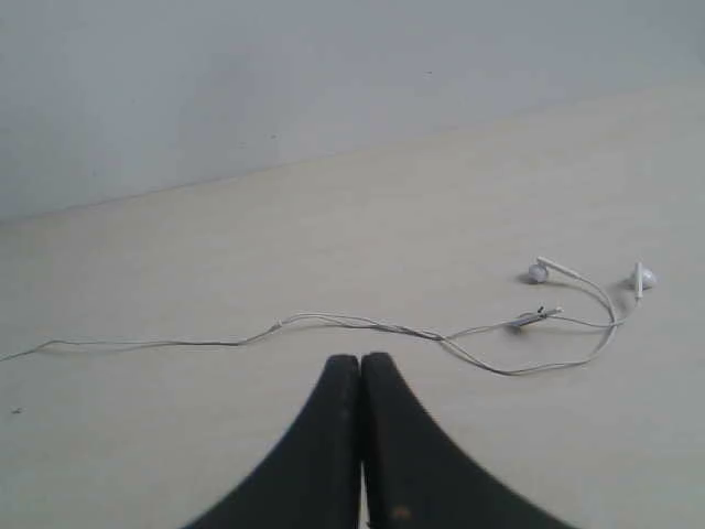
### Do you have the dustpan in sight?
no

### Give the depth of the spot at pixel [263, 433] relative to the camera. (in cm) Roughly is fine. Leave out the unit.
35

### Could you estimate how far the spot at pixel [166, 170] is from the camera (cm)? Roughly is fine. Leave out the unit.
72

